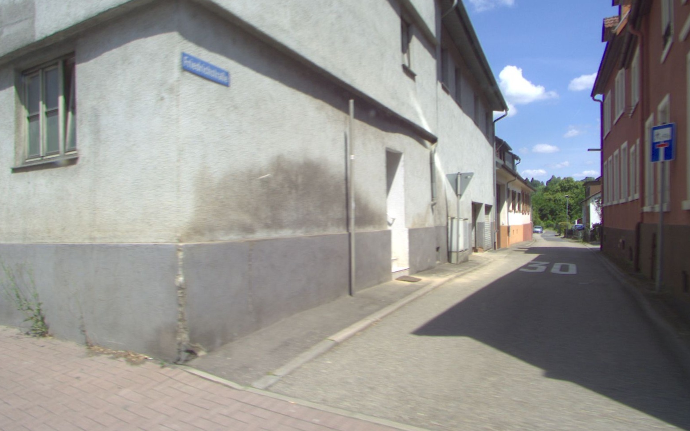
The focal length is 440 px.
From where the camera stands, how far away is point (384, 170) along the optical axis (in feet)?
27.9

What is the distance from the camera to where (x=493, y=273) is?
11194mm

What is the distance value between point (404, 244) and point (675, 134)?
5.14m

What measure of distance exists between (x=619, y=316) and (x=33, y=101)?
8282 millimetres

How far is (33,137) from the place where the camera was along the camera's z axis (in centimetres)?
554

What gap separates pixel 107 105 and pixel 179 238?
1708mm

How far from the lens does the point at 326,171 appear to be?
21.2 ft

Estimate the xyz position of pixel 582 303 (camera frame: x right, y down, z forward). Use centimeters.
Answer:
(377, 135, 704)

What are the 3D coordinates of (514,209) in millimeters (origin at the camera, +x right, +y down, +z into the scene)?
(11750, -383, 30848)

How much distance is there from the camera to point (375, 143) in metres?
8.21

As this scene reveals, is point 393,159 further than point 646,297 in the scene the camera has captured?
Yes

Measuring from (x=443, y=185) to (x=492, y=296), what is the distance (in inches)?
227

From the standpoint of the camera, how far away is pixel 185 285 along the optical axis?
392 centimetres

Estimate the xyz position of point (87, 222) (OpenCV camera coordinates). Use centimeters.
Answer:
(-278, 7, 463)

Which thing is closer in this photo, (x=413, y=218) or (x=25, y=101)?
(x=25, y=101)

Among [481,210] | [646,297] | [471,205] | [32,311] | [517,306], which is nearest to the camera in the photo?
[32,311]

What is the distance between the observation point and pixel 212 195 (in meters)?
4.36

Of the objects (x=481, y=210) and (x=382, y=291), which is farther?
(x=481, y=210)

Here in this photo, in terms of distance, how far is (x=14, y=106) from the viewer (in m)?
5.50

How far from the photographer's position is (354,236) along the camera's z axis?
683 centimetres

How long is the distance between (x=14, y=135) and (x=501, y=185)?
2635cm

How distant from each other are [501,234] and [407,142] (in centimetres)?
2010

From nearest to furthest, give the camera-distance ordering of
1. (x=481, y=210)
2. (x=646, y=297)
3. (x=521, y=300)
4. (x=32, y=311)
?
(x=32, y=311), (x=521, y=300), (x=646, y=297), (x=481, y=210)
